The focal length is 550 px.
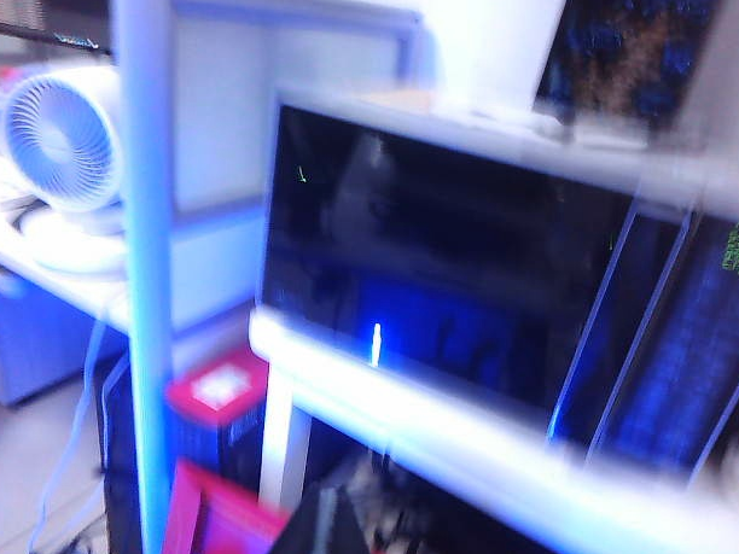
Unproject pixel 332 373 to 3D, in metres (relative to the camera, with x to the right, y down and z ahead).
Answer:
(-0.039, 0.103, 0.583)

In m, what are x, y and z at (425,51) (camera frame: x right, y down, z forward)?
(0.112, -0.448, 1.093)

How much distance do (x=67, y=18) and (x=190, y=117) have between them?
3.094 feet

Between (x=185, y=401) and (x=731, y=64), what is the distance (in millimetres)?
927

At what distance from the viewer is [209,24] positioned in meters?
0.648

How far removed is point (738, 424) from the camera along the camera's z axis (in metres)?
0.457

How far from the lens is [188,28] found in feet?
2.053

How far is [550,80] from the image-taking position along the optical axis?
2.842ft

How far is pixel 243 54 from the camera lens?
71.0cm

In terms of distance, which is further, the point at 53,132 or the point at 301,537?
the point at 53,132

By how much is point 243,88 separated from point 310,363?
15.13 inches

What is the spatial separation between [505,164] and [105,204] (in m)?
0.583

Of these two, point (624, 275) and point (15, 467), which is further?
point (15, 467)

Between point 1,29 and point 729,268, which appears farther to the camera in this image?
point 1,29

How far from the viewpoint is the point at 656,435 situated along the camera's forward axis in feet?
1.528

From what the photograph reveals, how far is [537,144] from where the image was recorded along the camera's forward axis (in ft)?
1.584

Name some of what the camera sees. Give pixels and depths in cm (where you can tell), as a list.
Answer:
- white fan (63,140): 78.8 cm
- door (444,257)

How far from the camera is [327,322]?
62.5 cm
